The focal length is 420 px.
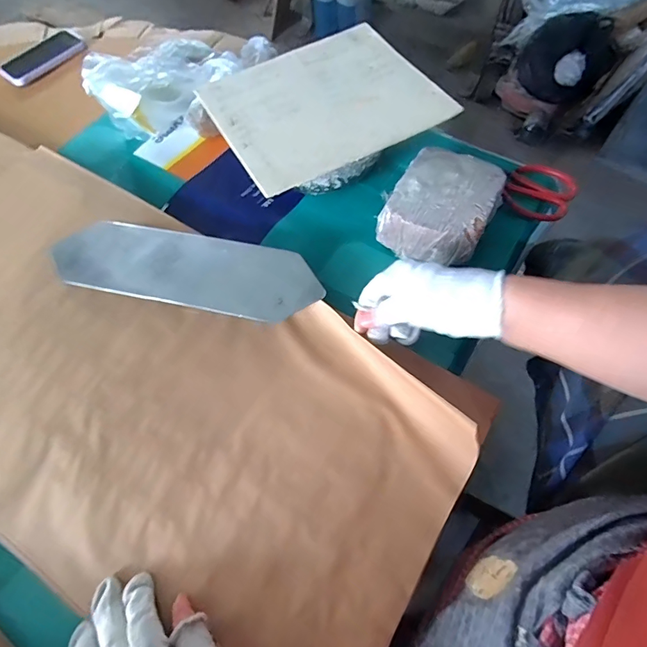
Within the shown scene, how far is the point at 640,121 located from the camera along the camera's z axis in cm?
123.4

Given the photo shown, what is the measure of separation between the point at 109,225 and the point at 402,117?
1.312 feet

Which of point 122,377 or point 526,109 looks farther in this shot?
point 526,109

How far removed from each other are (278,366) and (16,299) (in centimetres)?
33.6

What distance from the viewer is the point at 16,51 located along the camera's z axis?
81.3 centimetres

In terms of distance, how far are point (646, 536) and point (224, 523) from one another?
336 millimetres

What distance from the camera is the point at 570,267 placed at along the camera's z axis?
48.4 cm

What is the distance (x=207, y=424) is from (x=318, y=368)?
12.6cm

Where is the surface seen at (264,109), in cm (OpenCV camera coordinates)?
(-7.8, -28.4, 55.6)

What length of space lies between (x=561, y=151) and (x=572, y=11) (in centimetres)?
49.1

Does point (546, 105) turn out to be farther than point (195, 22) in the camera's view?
No

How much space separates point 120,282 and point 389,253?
1.063 ft

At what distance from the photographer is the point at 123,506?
1.290 ft

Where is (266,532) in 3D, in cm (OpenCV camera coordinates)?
(-5.1, 18.7, 37.5)

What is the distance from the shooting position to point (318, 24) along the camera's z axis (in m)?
1.937

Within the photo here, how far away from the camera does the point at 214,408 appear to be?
43.1 centimetres

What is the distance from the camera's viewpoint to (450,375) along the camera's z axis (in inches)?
17.43

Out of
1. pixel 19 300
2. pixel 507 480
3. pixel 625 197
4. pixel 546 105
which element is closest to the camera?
pixel 19 300

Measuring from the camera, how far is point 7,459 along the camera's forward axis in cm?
40.7

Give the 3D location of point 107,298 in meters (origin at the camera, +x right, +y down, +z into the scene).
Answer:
(-0.250, -0.029, 0.484)

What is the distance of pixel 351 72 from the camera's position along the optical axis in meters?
0.602

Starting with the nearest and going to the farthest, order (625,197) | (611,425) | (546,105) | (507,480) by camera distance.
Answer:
(611,425) < (507,480) < (625,197) < (546,105)
